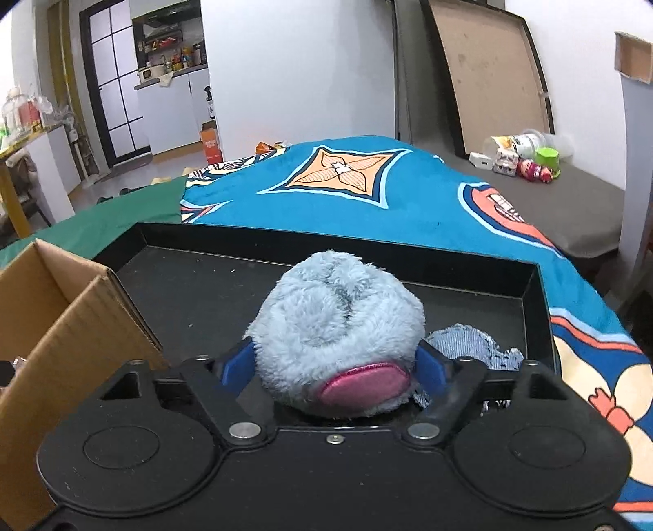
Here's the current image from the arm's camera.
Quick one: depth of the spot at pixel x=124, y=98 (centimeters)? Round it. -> 206 centimeters
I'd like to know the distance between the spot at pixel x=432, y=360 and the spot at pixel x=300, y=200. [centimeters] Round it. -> 29 centimeters
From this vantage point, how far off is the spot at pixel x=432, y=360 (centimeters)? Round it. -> 10 centimeters
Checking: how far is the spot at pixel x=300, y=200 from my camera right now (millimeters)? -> 357 millimeters
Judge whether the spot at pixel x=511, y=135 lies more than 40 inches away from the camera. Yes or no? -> No
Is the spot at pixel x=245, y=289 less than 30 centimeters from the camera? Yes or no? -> Yes
